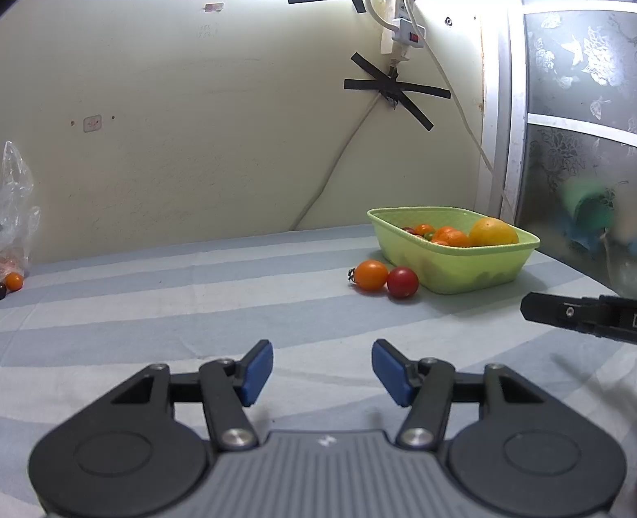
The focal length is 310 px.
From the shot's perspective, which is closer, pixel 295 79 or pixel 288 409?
pixel 288 409

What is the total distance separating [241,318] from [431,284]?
178 mm

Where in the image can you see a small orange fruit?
(14, 281)

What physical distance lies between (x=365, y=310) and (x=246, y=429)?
19.9 cm

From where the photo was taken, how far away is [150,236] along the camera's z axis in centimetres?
43.3

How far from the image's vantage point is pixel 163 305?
25.6cm

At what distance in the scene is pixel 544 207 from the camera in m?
0.49

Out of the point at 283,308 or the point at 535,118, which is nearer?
the point at 283,308

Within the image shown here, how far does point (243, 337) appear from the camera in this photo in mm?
215

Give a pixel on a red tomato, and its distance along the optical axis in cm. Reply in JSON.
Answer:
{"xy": [402, 282], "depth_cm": 26.1}

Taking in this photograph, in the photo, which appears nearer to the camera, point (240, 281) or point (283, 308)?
point (283, 308)

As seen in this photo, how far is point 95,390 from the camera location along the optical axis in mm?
149

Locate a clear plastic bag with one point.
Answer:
(13, 199)

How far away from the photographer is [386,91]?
1.525 feet

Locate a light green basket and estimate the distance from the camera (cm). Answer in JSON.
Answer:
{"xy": [508, 261], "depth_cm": 26.7}

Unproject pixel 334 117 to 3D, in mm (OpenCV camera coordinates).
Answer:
(24, -234, 464)

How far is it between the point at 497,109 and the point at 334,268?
1.711 ft

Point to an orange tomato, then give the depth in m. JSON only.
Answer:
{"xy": [371, 275], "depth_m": 0.276}

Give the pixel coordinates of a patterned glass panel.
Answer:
[585, 117]

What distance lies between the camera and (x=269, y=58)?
394 mm

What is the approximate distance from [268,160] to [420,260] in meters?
0.30

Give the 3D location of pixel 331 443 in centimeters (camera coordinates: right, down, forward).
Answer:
(0.2, 3.9, 5.5)

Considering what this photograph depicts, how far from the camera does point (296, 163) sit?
1.554 feet
